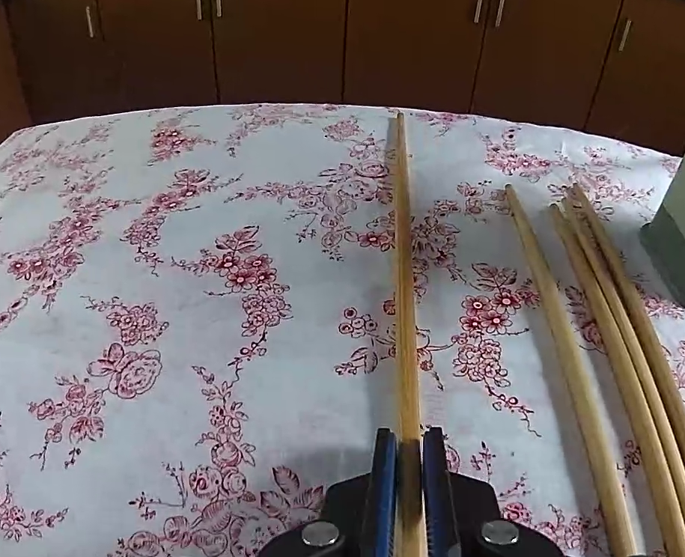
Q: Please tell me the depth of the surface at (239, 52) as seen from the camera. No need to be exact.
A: ~4 ft
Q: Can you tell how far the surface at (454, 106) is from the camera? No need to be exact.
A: ~4 ft
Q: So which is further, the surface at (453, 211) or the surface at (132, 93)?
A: The surface at (132, 93)
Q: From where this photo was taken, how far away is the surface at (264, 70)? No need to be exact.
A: ~4 ft
